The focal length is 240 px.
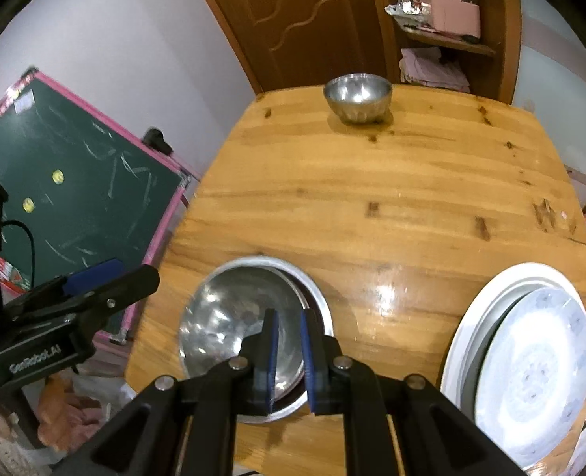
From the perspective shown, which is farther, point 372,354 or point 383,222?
point 383,222

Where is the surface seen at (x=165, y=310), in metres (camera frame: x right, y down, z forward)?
(-0.179, 0.099, 0.292)

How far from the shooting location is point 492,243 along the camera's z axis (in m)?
0.20

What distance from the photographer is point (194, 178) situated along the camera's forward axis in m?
0.67

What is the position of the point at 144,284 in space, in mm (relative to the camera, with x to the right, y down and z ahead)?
(-88, 27, 122)

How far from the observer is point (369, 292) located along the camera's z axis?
22.7 cm

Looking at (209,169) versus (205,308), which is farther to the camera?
(209,169)

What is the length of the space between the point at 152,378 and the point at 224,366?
279mm

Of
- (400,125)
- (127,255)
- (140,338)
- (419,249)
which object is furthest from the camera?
(127,255)

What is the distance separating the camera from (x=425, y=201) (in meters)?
0.26

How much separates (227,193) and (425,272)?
29.6 cm

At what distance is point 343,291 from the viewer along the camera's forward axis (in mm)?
236

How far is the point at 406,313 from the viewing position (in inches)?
8.09

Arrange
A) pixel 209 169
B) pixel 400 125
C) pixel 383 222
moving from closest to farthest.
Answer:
pixel 383 222
pixel 400 125
pixel 209 169

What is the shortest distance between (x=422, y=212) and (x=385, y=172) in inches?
2.94

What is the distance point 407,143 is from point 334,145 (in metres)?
0.11

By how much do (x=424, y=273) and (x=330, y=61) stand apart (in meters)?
1.39

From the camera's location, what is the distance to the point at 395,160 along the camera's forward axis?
29.7 centimetres

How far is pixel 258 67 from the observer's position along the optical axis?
1243 millimetres

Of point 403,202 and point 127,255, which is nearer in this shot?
point 403,202

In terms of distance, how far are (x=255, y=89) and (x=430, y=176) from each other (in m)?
1.51

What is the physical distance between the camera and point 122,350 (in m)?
0.46

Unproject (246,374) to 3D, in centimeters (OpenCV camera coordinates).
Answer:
(-1.6, 4.8, 7.4)
